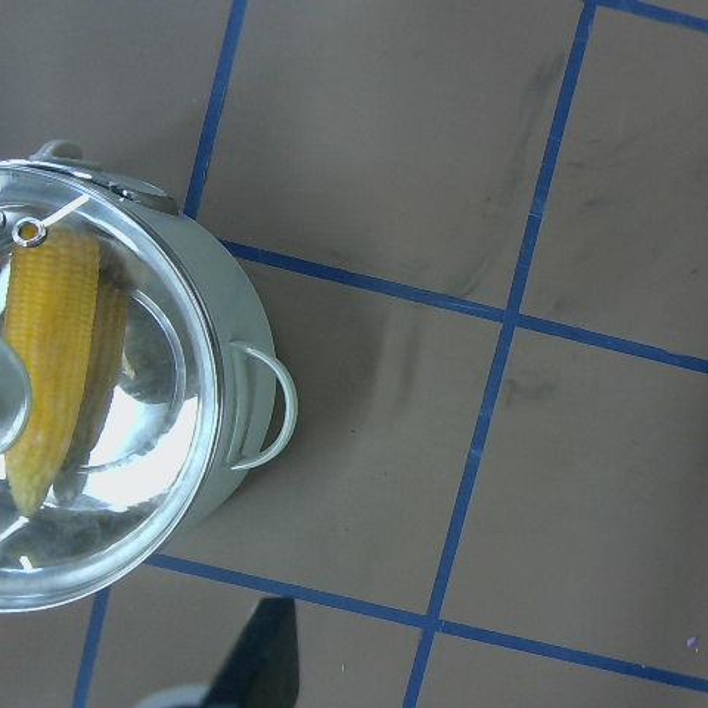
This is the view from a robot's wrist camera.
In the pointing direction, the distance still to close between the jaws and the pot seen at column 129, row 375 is 11.4 in.
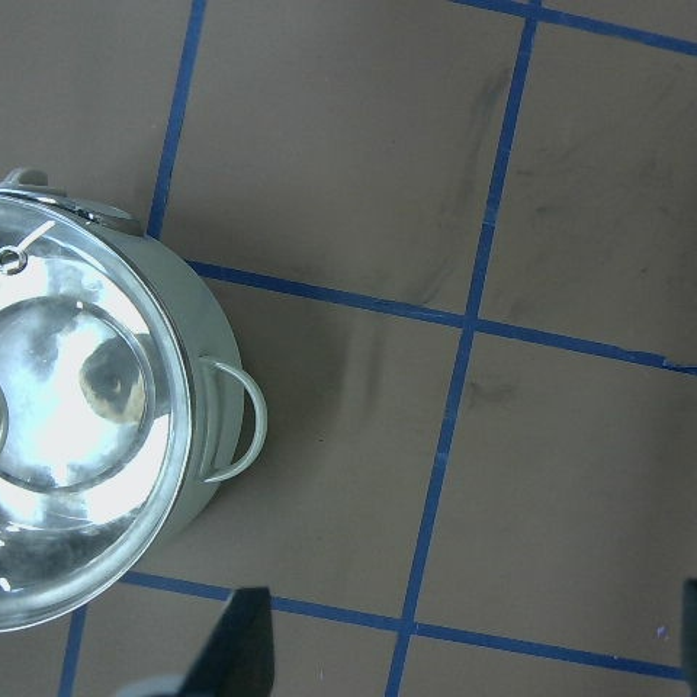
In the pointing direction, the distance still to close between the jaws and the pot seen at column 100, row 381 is 11.5 in.
